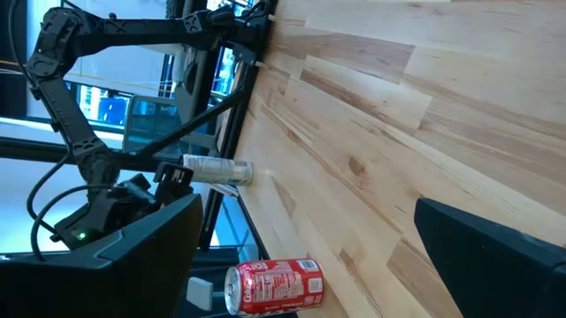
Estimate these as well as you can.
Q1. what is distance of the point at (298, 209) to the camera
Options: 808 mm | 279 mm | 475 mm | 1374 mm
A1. 475 mm

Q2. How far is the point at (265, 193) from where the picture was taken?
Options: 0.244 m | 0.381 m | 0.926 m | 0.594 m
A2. 0.594 m

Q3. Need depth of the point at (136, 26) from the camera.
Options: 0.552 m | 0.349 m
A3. 0.552 m

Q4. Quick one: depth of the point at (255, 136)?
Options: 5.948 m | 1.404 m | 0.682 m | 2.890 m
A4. 0.682 m

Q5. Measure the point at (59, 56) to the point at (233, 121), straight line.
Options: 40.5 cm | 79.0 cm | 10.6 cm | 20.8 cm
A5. 40.5 cm

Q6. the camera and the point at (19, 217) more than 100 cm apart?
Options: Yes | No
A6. Yes

